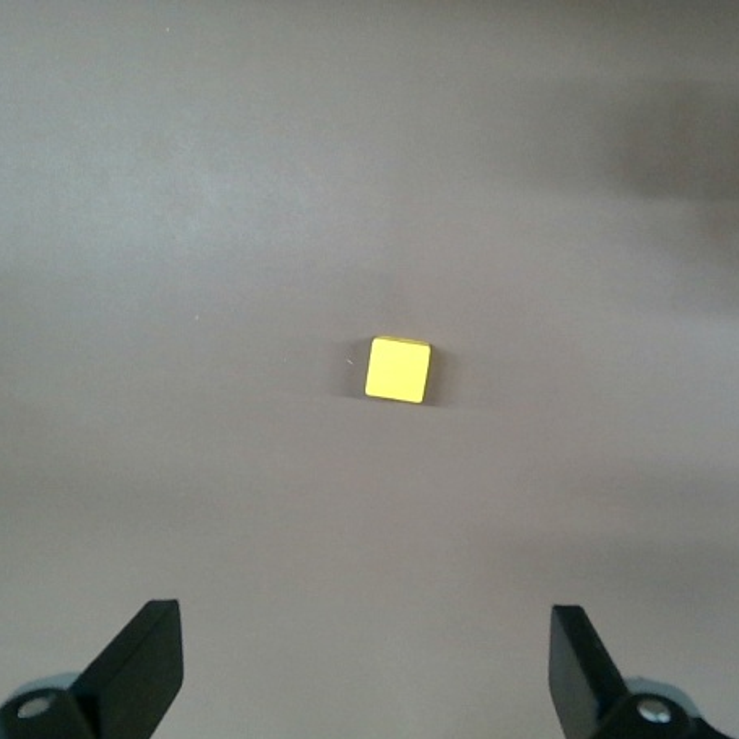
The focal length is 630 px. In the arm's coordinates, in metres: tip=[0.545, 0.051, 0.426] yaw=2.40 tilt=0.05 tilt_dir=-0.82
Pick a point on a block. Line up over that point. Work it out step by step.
Block: at (397, 371)
Spot straight below the gripper: (422, 404)
Gap right in the image ~ -0.020 m
Gap up in the image ~ 0.036 m
Image right, in the arm's axes = (cos(yaw), sin(yaw)) = (cos(2.40), sin(2.40)) = (-0.737, 0.675)
Image up, in the arm's axes = (-sin(yaw), cos(yaw)) = (-0.675, -0.737)
Move = gap right * image right + gap up * image up = -0.020 * (-0.737, 0.675) + 0.036 * (-0.675, -0.737) = (-0.010, -0.040) m
Target = tip + move = (0.545, 0.051) + (-0.010, -0.040) = (0.535, 0.011) m
Length of the move = sqrt((-0.010)**2 + (-0.040)**2) = 0.041 m
Lined up to begin with (within 0.02 m)? 0.041 >= 0.02, so no
